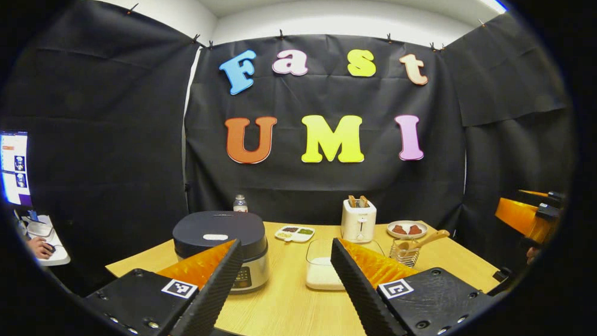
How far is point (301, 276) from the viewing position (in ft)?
1.443

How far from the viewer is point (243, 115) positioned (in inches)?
40.63

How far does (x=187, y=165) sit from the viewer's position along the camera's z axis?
3.426 feet

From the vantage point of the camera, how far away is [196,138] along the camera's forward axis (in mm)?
1021

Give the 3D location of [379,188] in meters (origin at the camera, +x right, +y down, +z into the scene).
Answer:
(0.419, 0.122, 0.931)

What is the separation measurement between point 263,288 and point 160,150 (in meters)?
0.980

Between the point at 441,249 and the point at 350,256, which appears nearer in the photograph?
the point at 350,256

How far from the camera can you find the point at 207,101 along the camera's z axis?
1.042m

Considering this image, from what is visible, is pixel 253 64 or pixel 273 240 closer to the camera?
pixel 273 240

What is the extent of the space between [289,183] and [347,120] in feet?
1.609

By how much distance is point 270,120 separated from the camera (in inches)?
39.68

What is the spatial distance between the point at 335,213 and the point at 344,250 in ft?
2.904

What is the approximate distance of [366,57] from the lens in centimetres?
94.8

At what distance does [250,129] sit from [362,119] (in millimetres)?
621

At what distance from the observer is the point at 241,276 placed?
31.3 centimetres

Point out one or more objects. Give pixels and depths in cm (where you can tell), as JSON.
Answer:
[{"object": "small divided dish", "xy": [295, 233], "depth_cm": 76.1}, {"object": "white toaster", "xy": [359, 219], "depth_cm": 63.2}, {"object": "bottle", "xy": [240, 203], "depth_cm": 79.8}, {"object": "dark-lidded rice cooker", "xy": [220, 226], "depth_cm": 40.0}, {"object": "wooden table", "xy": [289, 308]}, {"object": "wooden spoon", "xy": [428, 239], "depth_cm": 35.3}]

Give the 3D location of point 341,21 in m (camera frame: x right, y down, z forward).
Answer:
(0.357, -1.312, 1.062)

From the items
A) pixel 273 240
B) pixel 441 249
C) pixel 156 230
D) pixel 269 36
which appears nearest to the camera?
pixel 441 249
